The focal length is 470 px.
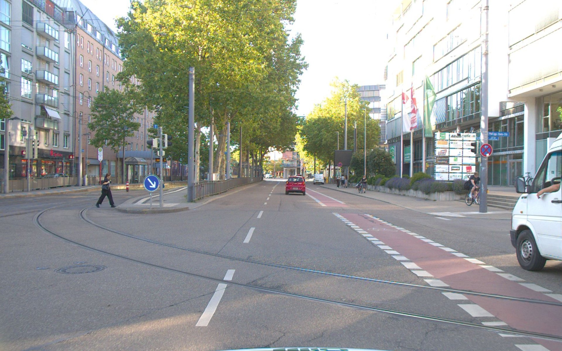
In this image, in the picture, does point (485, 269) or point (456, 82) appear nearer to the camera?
point (485, 269)

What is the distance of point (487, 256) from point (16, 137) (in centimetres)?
5687

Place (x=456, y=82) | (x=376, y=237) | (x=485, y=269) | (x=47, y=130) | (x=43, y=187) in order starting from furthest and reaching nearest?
1. (x=47, y=130)
2. (x=456, y=82)
3. (x=43, y=187)
4. (x=376, y=237)
5. (x=485, y=269)

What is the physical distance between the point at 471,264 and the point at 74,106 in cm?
7133

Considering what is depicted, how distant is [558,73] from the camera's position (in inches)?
1189

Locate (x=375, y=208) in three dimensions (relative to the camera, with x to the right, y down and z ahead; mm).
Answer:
(4429, 1712, 23398)

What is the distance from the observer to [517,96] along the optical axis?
120 ft

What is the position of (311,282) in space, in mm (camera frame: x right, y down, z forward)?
(380, 1522, 6847)

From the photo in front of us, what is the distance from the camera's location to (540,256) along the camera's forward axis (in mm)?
7937

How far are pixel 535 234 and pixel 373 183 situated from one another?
41.5 m

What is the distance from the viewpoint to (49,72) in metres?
59.4

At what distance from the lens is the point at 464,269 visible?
8003 mm

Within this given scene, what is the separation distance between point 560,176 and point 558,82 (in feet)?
90.6

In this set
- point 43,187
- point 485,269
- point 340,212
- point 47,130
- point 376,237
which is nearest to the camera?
point 485,269

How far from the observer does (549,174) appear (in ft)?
25.6

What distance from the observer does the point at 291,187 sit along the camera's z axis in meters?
36.9

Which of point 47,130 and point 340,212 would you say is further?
point 47,130

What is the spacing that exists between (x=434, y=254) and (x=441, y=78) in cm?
4650

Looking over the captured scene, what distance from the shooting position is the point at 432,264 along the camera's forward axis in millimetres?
8376

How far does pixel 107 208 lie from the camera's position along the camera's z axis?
67.2ft

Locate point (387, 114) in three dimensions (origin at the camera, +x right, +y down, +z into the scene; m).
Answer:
(16.56, -8.93, 76.62)

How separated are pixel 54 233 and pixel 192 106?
531 inches

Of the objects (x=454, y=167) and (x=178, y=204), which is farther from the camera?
(x=454, y=167)
